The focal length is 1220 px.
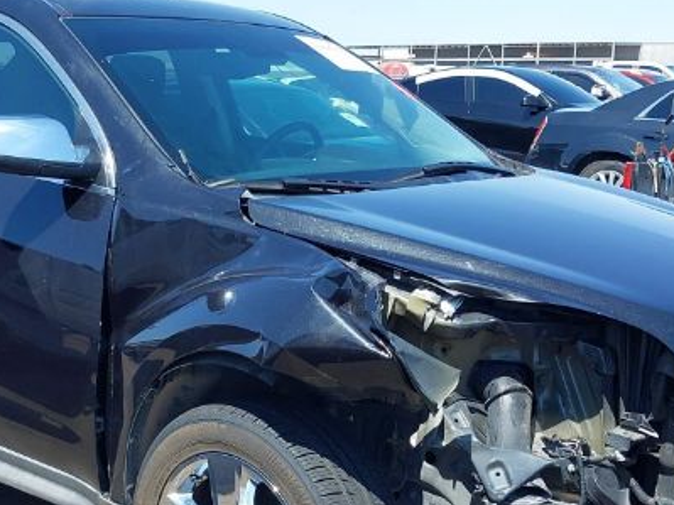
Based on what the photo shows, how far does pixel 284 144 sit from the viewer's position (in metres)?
3.97

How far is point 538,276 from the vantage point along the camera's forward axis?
305 centimetres

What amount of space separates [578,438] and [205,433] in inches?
37.8

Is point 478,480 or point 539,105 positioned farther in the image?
point 539,105

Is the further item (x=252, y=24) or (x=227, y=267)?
(x=252, y=24)

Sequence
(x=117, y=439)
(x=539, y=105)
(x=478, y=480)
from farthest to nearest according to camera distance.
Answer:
(x=539, y=105), (x=117, y=439), (x=478, y=480)

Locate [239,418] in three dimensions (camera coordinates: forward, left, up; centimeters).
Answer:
(317, 26, -43)

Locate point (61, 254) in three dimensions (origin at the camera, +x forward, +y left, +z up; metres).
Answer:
(3.60, 0.82, 0.00)

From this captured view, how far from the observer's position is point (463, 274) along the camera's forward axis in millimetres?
3072

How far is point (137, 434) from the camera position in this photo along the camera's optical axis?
3471 mm

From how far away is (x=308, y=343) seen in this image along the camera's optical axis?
3.01 metres

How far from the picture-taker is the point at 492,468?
9.59 feet

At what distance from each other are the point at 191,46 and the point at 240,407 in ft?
4.92

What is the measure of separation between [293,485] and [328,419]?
0.22 metres

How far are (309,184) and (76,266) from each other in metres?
0.72

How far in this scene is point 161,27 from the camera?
4.20 meters

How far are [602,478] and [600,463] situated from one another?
40 mm

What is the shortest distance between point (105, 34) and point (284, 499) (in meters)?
1.71

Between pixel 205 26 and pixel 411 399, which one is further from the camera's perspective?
pixel 205 26

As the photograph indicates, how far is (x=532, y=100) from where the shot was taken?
13658 millimetres

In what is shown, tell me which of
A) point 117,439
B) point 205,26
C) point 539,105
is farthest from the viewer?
point 539,105

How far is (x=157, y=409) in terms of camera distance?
3410 millimetres

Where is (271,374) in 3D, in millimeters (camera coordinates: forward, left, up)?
(3114, 168, -311)
